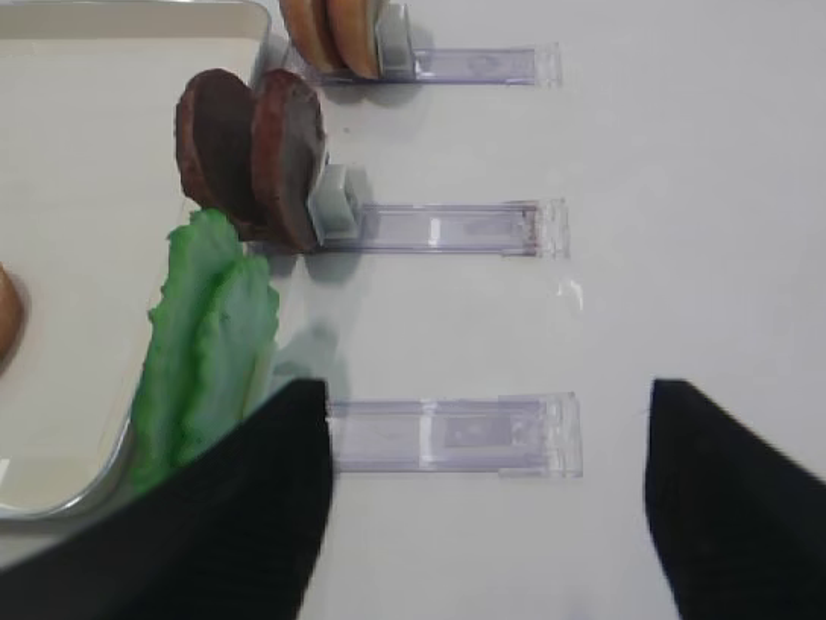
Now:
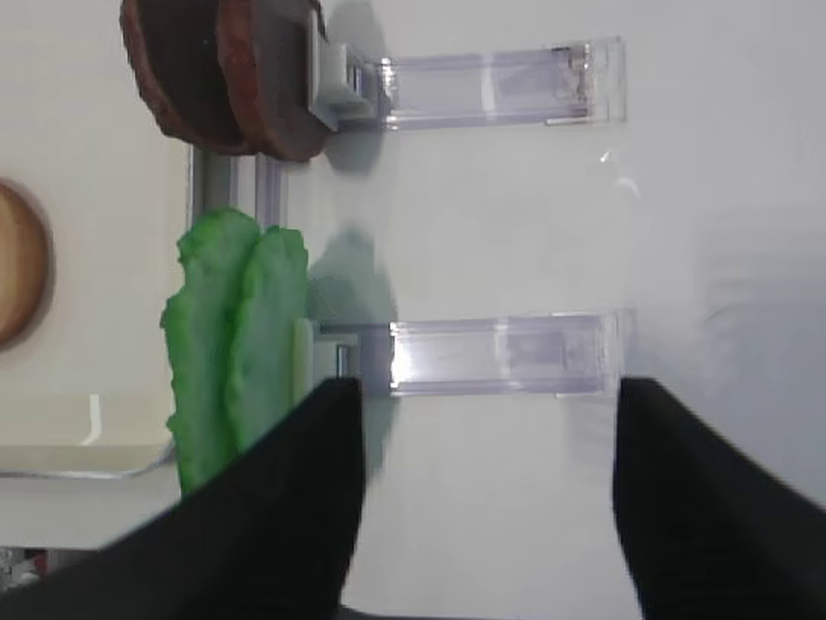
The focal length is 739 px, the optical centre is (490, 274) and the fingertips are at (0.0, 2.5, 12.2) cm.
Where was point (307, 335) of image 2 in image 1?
[268, 365]
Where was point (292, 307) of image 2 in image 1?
[258, 339]
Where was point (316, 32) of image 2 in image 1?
[323, 162]
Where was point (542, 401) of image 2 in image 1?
[485, 480]
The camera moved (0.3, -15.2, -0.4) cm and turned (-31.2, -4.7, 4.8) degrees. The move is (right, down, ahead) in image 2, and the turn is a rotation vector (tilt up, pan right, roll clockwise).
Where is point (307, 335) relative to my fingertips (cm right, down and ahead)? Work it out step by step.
Match in image 1: (268, 365)
Lens distortion: small
Corrected for the turn = (268, 365) rotated by (31.2, 4.7, -4.8) degrees = (310, -37)
Shift in y = -37 − 335 = -372 px
Pixels from centre = -37 − 274 = -311 px
Depth = (focal length × move down − pixels from centre × move ahead) ÷ shift = (739 × (-15.2) − (-311) × (-0.4)) ÷ (-372) = (-11232.8 − 124.4) ÷ (-372) = -11357.2 ÷ (-372) = 30.5 cm
Right of the camera = (x − centre x) × depth ÷ focal length = (307 − 490) × 30.5 ÷ 739 = -7.6 cm
Down from the camera = (y − centre y) × depth ÷ focal length = (335 − 274) × 30.5 ÷ 739 = 2.5 cm
From the fingertips = (right, down, depth) − fingertips = (-7.6, 2.5, 30.5) − (0.0, 2.5, 12.2) = (-7.6, 0.0, 18.3) cm
If I closed now, would that point be between the fingertips? no
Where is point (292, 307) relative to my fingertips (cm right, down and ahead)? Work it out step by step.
Match in image 1: (258, 339)
Lens distortion: small
Corrected for the turn = (258, 339) rotated by (31.2, 4.7, -4.8) degrees = (293, -66)
Shift in y = -66 − 307 = -373 px
Pixels from centre = -66 − 274 = -340 px
Depth = (focal length × move down − pixels from centre × move ahead) ÷ shift = (739 × (-15.2) − (-340) × (-0.4)) ÷ (-373) = (-11232.8 − 136) ÷ (-373) = -11368.8 ÷ (-373) = 30.5 cm
Right of the camera = (x − centre x) × depth ÷ focal length = (292 − 490) × 30.5 ÷ 739 = -8.2 cm
Down from the camera = (y − centre y) × depth ÷ focal length = (307 − 274) × 30.5 ÷ 739 = 1.4 cm
From the fingertips = (right, down, depth) − fingertips = (-8.2, 1.4, 30.5) − (0.0, 2.5, 12.2) = (-8.2, -1.1, 18.3) cm
If I closed now, would that point be between the fingertips? no
